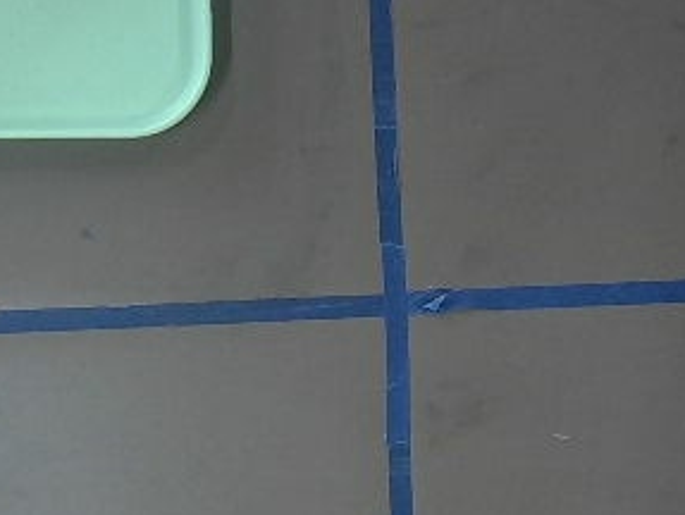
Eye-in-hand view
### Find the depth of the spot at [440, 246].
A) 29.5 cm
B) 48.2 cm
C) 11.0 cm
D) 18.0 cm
B

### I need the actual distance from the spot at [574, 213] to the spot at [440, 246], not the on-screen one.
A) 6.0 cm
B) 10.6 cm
A

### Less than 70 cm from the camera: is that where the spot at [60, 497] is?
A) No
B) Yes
B

